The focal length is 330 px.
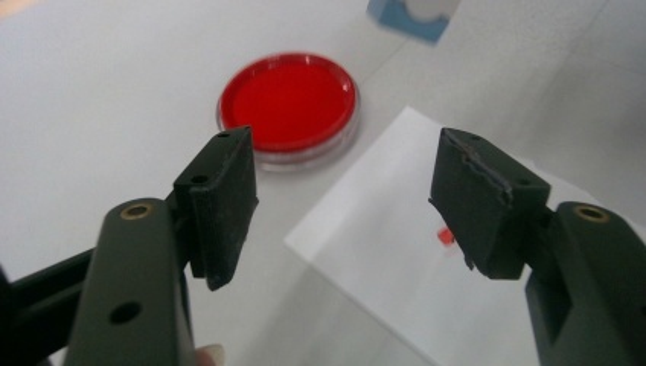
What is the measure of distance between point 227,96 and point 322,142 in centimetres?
6.2

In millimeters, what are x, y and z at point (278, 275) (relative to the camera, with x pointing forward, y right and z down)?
(144, -20, 40)

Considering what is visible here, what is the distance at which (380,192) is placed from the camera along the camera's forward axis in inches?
6.40

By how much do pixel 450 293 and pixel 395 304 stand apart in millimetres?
23

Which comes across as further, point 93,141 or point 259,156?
point 93,141

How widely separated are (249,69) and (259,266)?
11.6 cm

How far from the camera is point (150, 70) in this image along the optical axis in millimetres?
228

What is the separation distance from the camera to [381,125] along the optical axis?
0.19 metres

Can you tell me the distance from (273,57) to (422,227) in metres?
0.13

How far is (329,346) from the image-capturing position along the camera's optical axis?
0.13 meters

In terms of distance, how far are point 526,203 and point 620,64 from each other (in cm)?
20.5

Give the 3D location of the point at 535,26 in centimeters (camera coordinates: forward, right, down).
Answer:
(22.6, 14.7, -10.8)

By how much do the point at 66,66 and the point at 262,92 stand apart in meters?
0.16

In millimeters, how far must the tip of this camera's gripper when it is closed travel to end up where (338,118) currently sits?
73

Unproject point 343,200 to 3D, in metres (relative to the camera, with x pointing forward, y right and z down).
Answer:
(0.162, 0.010, 0.008)

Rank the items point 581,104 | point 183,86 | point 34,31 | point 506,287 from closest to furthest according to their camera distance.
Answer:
point 506,287
point 581,104
point 183,86
point 34,31

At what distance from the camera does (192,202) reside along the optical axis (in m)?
0.07

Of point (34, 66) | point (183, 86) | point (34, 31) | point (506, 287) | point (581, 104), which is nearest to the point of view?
point (506, 287)

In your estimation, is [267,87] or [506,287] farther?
[267,87]

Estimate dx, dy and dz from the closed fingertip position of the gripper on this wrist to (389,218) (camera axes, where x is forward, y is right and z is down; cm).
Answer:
(4.7, 2.6, 2.1)

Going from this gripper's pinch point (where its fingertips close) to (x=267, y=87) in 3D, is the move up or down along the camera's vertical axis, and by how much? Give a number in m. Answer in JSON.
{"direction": "up", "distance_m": 0.051}

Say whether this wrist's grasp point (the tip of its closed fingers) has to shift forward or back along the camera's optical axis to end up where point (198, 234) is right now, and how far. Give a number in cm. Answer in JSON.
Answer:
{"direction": "back", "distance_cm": 3.5}

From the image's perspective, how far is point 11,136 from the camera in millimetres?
201

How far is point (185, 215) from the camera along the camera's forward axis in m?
0.07

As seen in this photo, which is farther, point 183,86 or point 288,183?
point 183,86

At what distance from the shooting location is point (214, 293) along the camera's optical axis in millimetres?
142

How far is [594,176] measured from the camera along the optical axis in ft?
0.52
